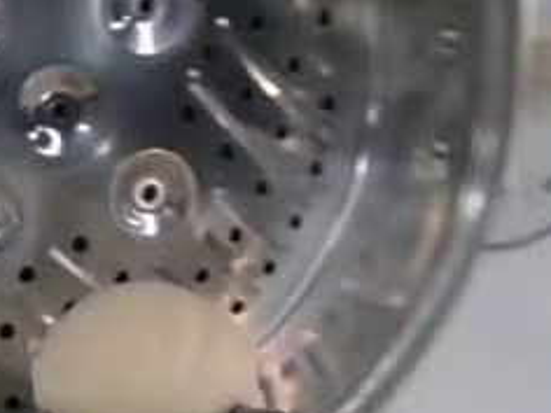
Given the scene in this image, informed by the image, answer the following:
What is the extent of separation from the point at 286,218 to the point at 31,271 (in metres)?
0.115

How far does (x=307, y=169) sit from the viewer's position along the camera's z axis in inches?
13.68

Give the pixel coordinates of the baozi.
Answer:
(141,383)

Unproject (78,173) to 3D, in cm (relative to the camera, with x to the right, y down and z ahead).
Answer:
(-7.6, -1.3, 29.1)

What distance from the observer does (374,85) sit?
1.139ft

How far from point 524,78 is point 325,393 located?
0.137 meters

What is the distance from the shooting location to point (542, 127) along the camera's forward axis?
1.955 feet

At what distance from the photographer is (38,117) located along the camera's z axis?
276 millimetres

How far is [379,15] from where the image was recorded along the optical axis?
338 mm

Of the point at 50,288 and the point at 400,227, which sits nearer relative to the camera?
the point at 50,288

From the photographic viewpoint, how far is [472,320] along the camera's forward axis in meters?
0.638

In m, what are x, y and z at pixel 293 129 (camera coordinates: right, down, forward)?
(0.006, -0.032, 0.339)

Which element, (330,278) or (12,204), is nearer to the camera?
(12,204)

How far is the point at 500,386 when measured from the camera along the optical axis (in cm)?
67.5

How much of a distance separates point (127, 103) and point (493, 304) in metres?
0.430

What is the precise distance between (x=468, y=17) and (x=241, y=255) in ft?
0.417

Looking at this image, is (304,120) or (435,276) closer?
(435,276)

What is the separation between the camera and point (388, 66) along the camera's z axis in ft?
1.118
